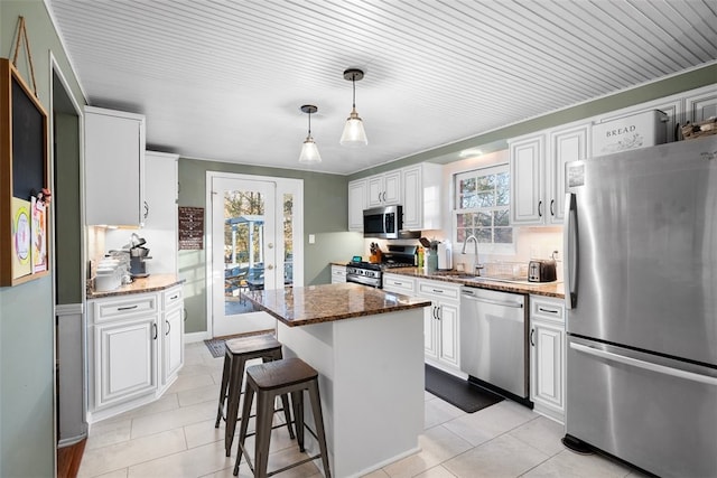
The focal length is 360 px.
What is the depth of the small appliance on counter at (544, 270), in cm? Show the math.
Edges: (527, 271), (556, 271)
Real size ≈ 24.7 cm
Size in pixels = 556 − 527 = 29 px
Depth = focal length × real size / size in pixels = 360 × 24.7 / 29 = 306.6 cm
